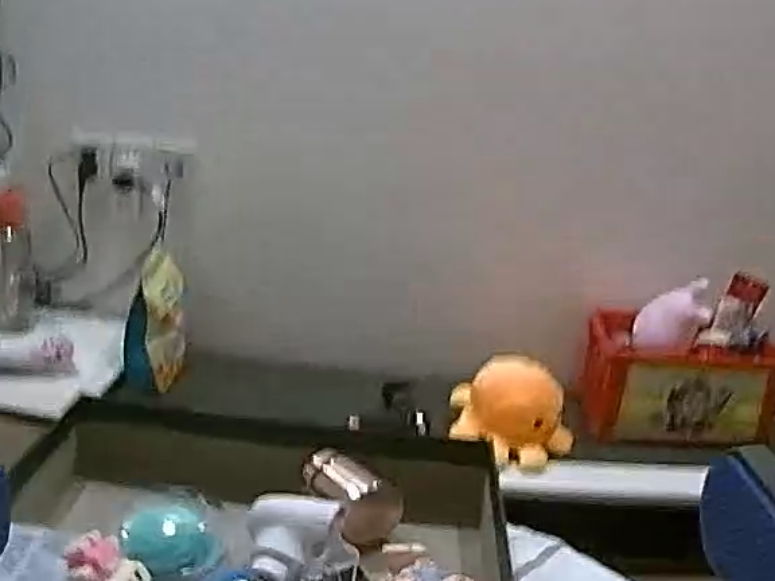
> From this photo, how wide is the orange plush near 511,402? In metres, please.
0.155
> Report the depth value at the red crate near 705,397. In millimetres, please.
1238
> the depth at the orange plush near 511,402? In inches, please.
46.7
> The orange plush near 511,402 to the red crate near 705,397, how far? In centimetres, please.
34.2
